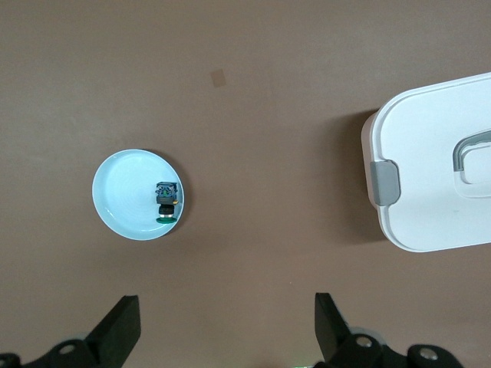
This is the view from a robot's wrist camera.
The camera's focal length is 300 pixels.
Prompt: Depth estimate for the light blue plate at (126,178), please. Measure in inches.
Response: Approximately 23.5 in

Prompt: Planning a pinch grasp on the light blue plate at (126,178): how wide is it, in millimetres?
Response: Approximately 186 mm

